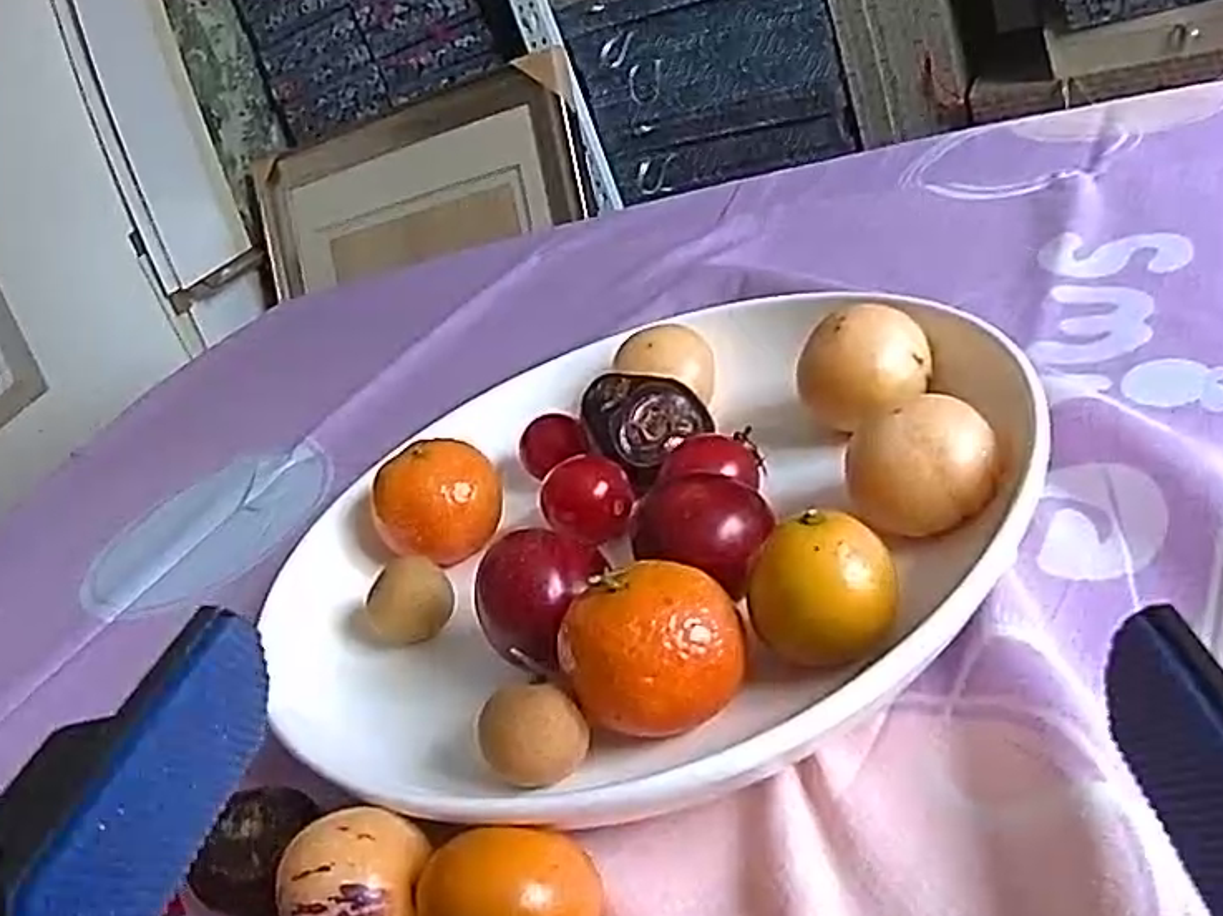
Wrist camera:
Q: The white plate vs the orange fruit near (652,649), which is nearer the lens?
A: The orange fruit.
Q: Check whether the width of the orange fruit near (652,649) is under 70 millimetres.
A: Yes.
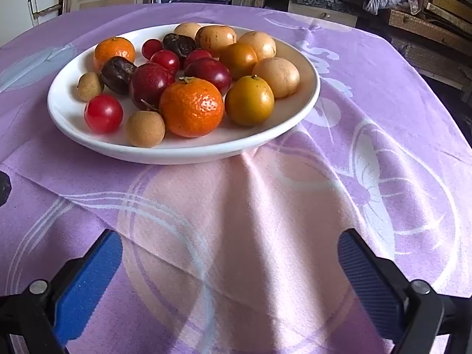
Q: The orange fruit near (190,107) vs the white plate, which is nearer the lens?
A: The orange fruit.
